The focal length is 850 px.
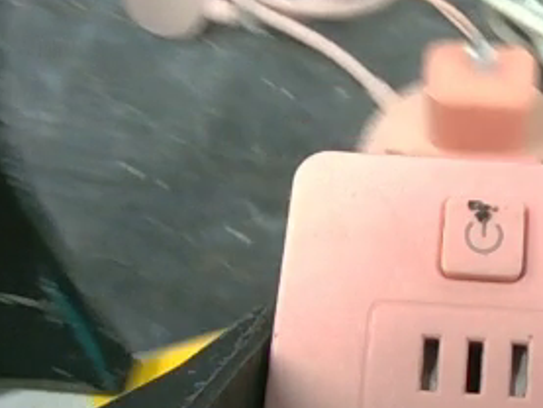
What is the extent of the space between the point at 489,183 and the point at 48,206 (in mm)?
320

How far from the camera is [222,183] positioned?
403 mm

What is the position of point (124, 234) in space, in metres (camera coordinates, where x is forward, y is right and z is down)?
(0.402, -0.062, 0.014)

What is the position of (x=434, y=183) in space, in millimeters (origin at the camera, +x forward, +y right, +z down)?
(123, 24, -3)

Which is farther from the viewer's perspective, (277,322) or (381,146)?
(381,146)

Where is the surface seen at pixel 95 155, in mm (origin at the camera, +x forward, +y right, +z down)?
(421, -77, -22)

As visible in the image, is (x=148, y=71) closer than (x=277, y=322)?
No

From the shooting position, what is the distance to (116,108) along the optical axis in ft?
1.411

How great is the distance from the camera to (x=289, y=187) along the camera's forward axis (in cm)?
39.6

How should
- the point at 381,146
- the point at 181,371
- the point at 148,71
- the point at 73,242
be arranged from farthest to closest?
the point at 148,71, the point at 73,242, the point at 381,146, the point at 181,371

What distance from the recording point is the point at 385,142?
364 millimetres

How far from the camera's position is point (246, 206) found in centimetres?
39.6

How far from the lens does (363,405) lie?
4.60 inches

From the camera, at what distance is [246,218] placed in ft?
1.291

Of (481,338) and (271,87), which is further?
(271,87)

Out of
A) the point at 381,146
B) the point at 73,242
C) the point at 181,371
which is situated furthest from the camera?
the point at 73,242

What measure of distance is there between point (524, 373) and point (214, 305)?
27.3cm

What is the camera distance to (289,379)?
122 millimetres

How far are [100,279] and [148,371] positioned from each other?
0.345ft

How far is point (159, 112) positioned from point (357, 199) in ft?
1.013

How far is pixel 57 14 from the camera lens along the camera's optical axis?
18.08 inches

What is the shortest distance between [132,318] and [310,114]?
0.121m
